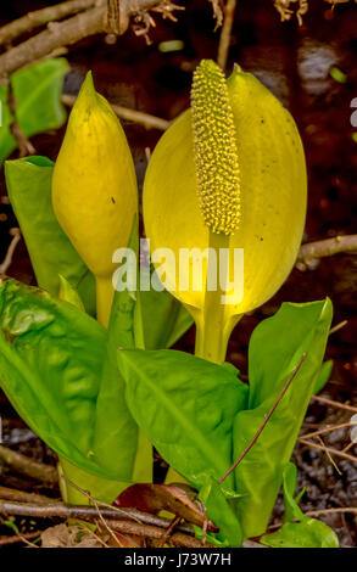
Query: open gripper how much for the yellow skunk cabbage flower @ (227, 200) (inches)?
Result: Measured across, the yellow skunk cabbage flower @ (227, 200) comes to 4.1 in.
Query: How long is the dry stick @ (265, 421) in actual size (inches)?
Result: Based on the photo, the length of the dry stick @ (265, 421) is estimated at 3.4 in.
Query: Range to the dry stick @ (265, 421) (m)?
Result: Seen from the camera, the dry stick @ (265, 421) lies at a depth of 0.595 m.
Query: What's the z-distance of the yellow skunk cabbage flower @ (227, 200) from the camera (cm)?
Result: Along the camera's viewing axis, the yellow skunk cabbage flower @ (227, 200) is 62.8 cm out.
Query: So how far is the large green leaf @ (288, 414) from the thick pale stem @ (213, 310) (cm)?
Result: Between the large green leaf @ (288, 414) and the thick pale stem @ (213, 310), the distance is 9.9 cm.
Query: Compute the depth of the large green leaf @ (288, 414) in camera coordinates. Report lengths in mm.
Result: The large green leaf @ (288, 414) lies at roughly 607 mm from the camera.
